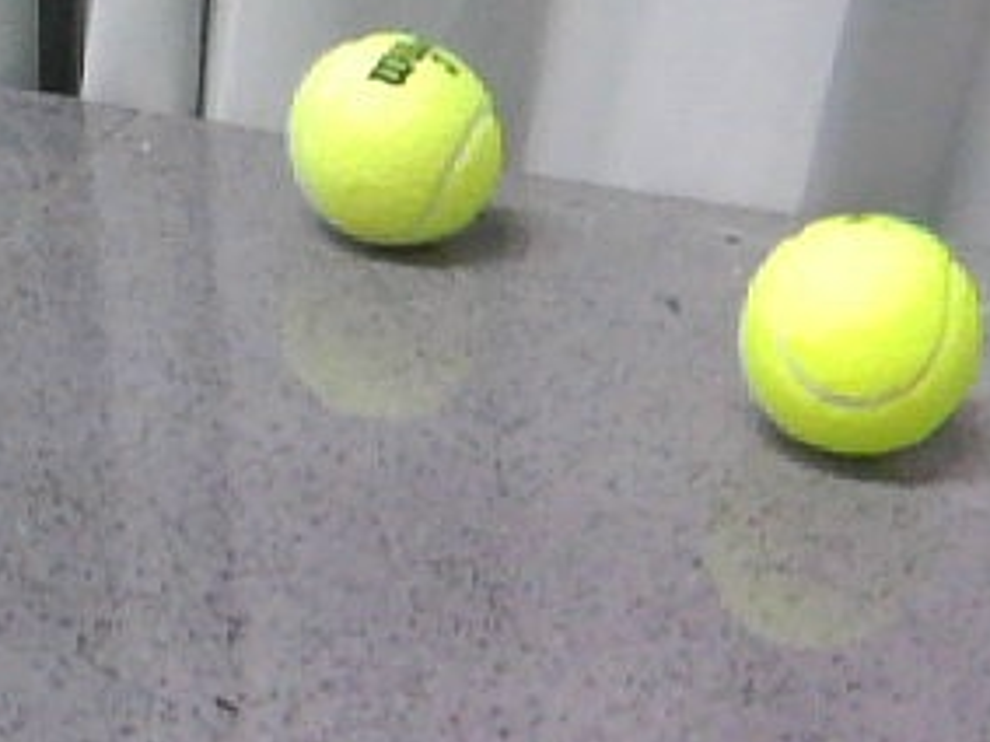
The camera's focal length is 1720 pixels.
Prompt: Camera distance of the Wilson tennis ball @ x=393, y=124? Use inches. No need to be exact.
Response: 21

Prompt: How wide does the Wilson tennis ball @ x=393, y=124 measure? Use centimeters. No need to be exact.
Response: 7

